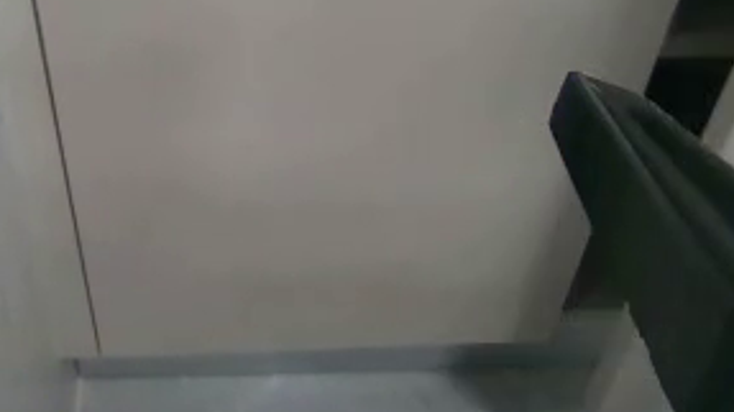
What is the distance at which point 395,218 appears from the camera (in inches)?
26.54

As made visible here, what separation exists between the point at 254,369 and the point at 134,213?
0.793 feet

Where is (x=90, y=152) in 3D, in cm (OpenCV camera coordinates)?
(-19.4, -3.7, 56.5)

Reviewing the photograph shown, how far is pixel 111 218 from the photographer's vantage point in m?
0.61

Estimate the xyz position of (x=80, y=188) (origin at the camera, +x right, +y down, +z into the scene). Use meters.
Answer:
(-0.209, -0.012, 0.587)

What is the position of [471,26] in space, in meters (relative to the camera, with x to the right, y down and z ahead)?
(0.065, -0.117, 0.562)

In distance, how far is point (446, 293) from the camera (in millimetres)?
748

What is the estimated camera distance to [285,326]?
74.5cm

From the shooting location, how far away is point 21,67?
503 mm

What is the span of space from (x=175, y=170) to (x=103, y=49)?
11.7cm

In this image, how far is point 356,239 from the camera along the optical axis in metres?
0.68

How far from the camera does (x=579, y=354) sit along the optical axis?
86.2 cm

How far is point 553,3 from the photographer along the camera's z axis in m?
0.56

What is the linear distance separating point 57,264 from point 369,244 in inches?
9.88

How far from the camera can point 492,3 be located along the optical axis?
554mm

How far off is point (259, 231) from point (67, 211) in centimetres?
15.0

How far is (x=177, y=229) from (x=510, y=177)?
10.07 inches
